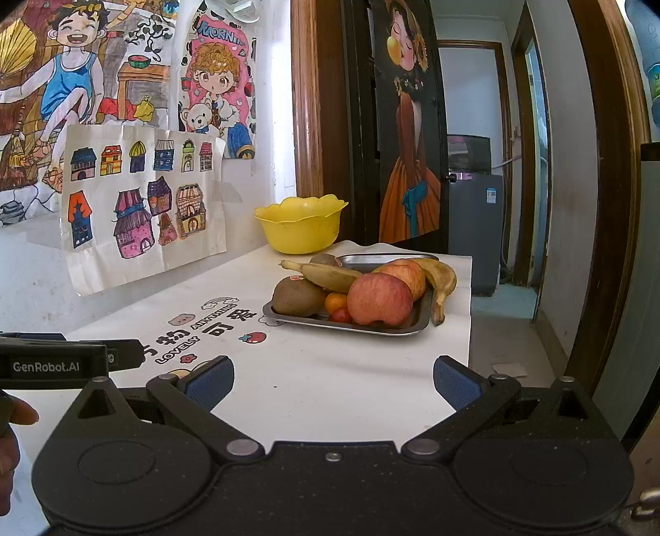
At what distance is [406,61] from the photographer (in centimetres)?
104.6

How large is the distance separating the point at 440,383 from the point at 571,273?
133.2 cm

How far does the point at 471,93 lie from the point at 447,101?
0.728 ft

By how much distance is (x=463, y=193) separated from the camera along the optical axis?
176.5cm

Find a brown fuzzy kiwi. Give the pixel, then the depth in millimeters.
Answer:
[297,297], 358 millimeters

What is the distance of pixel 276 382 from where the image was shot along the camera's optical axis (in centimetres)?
25.5

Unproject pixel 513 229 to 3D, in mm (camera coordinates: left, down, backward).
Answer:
(-1449, -439, -2158)

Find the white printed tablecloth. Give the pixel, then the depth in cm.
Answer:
[330, 383], 25.2 cm

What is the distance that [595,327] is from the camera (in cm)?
66.8

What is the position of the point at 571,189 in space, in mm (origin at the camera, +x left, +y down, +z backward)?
(-1041, -413, -1004)

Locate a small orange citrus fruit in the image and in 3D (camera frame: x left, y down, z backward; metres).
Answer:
(335, 302), at (-0.003, 0.021, -0.364)

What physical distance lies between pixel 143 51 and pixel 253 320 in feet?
1.66

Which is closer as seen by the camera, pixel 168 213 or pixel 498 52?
pixel 168 213

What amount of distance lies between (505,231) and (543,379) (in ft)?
4.76

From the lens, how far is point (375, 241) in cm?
108.2

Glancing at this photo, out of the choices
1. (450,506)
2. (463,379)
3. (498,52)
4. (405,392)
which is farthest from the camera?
(498,52)

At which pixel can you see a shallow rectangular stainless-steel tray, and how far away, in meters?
(402, 330), 0.310 meters

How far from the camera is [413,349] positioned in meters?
0.30

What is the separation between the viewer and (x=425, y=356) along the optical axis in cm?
28.3

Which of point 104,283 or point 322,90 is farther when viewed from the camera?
point 322,90

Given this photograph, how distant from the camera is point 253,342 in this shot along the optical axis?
1.059 ft
